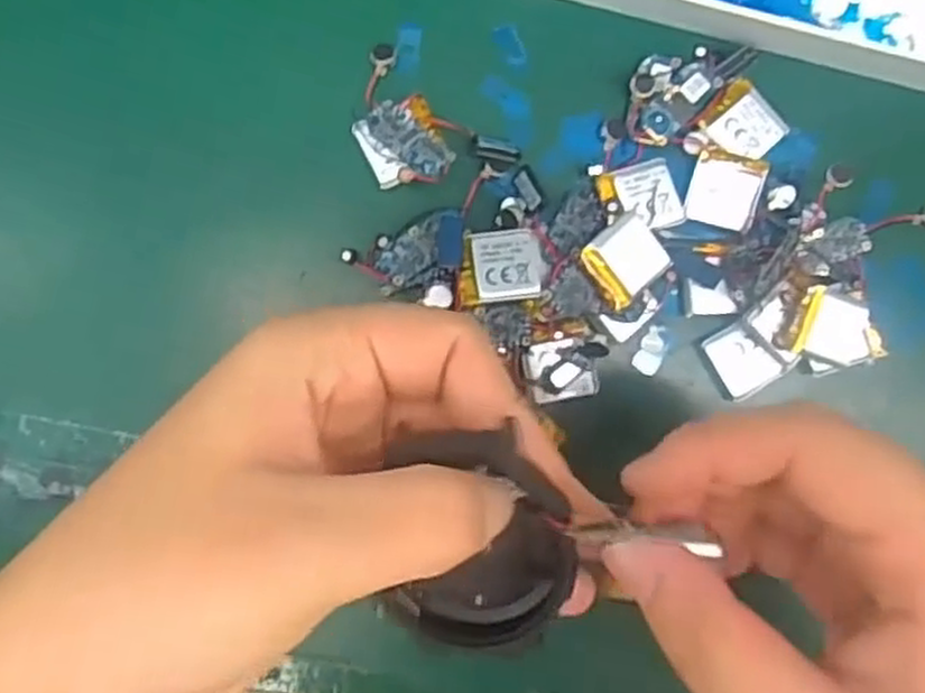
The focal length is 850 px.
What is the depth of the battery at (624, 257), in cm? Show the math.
Endpoints: (595, 285), (656, 236)
Real size ≈ 2.3 cm
Apparent size = √((656 − 595)² + (285 − 236)²) = 78 px
Depth = focal length × real size ÷ apparent size = 850 × 2.3 ÷ 78 = 25.1 cm
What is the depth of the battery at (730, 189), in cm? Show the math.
Endpoints: (688, 182), (761, 200)
Real size ≈ 2.3 cm
Apparent size = √((761 − 688)² + (200 − 182)²) = 75 px
Depth = focal length × real size ÷ apparent size = 850 × 2.3 ÷ 75 = 26.1 cm
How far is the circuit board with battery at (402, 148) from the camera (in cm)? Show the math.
Endpoints: (386, 99), (426, 183)
Real size ≈ 2.7 cm
Apparent size = √((426 − 386)² + (183 − 99)²) = 93 px
Depth = focal length × real size ÷ apparent size = 850 × 2.7 ÷ 93 = 24.7 cm
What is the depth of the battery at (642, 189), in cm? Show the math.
Endpoints: (603, 197), (672, 177)
Real size ≈ 2.2 cm
Apparent size = √((672 − 603)² + (197 − 177)²) = 72 px
Depth = focal length × real size ÷ apparent size = 850 × 2.2 ÷ 72 = 26.0 cm
